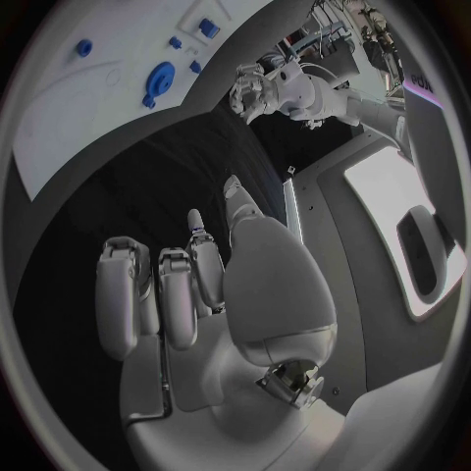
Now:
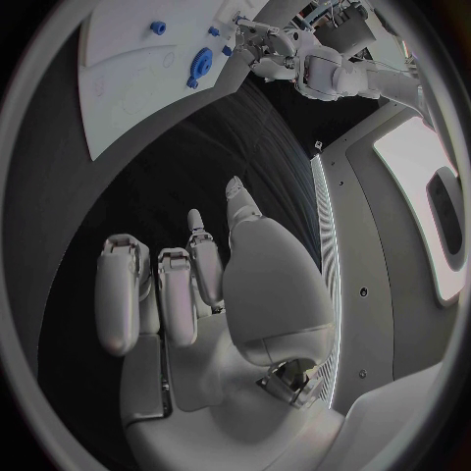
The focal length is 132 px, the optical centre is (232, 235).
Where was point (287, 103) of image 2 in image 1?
[264, 127]
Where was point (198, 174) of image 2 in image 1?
[162, 196]
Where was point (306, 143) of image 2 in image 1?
[280, 167]
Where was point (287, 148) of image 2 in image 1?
[260, 171]
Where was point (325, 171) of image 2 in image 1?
[296, 195]
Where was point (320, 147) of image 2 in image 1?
[292, 172]
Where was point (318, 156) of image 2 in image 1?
[290, 180]
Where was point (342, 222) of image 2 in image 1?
[311, 245]
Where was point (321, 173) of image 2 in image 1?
[292, 197]
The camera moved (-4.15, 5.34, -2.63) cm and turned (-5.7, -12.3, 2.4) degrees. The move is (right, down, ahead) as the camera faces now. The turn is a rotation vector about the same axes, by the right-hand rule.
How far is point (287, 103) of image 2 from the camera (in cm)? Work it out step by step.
Match in image 1: (264, 127)
Lens distortion: too large to triangulate
Depth ≈ 215.6 cm
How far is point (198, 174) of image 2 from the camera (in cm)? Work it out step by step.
Match in image 1: (162, 196)
Lens distortion: too large to triangulate
Depth ≈ 62.5 cm
